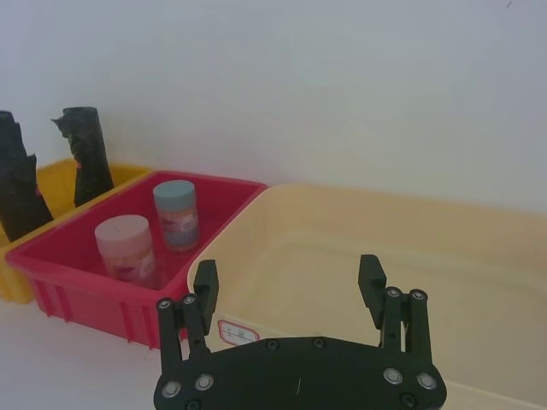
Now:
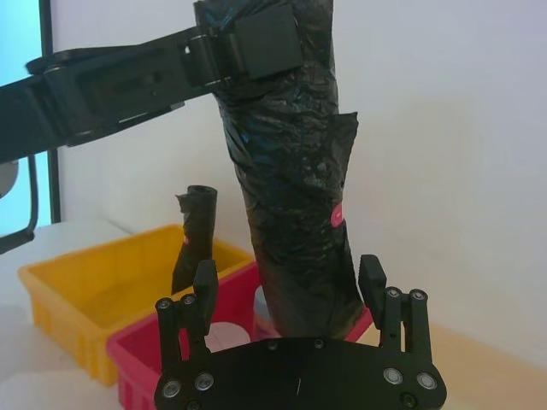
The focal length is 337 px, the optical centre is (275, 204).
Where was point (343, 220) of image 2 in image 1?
moved
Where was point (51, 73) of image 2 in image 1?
moved
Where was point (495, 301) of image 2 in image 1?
[355, 149]
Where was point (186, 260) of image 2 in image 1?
[84, 183]
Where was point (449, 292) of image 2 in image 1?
[321, 152]
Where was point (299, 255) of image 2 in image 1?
moved
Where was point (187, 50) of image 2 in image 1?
moved
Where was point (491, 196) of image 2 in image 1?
[335, 56]
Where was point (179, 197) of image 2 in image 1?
[56, 121]
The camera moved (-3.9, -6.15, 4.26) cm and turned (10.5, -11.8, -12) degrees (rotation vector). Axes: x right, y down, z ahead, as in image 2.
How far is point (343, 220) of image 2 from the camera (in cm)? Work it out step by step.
Match in image 1: it moved, so can't triangulate
Estimated depth: about 14.2 cm
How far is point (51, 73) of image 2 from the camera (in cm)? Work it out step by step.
Match in image 1: it moved, so can't triangulate
Estimated depth: about 9.8 cm
